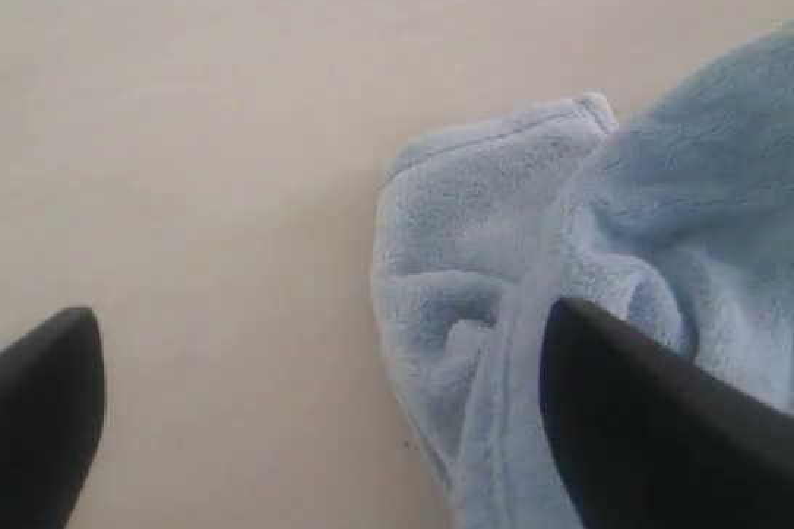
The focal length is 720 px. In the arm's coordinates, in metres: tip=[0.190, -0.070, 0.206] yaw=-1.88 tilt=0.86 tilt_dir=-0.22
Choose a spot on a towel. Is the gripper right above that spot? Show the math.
Towel: pixel (477, 236)
Spot straight below the gripper: (378, 512)
Error right in the picture ~ 0.051 m
Error up in the picture ~ 0.115 m
Picture right, in the arm's axes = (cos(yaw), sin(yaw)) = (cos(-1.88), sin(-1.88)) = (-0.304, -0.953)
Picture up, in the arm's axes = (-sin(yaw), cos(yaw)) = (0.953, -0.304)
Move = error right * picture right + error up * picture up = 0.051 * (-0.304, -0.953) + 0.115 * (0.953, -0.304) = (0.094, -0.084) m
Target = tip + move = (0.190, -0.070) + (0.094, -0.084) = (0.284, -0.154) m
Length of the move = sqrt(0.094**2 + (-0.084)**2) = 0.126 m
Lined up (within 0.02 m)? 0.126 >= 0.02, so no
